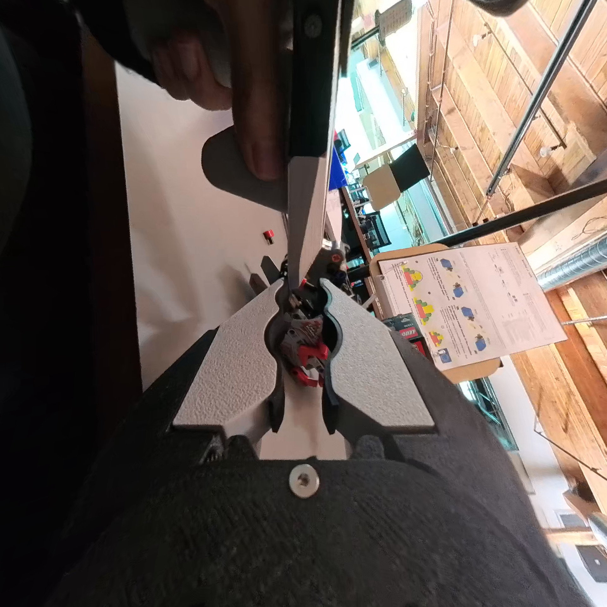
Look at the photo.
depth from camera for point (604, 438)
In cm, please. About 402.6 cm.
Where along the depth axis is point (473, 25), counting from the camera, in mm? About 4070 mm.
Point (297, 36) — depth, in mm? About 82 mm.
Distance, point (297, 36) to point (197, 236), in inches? About 5.1 in.
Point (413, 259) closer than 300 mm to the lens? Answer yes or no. No.
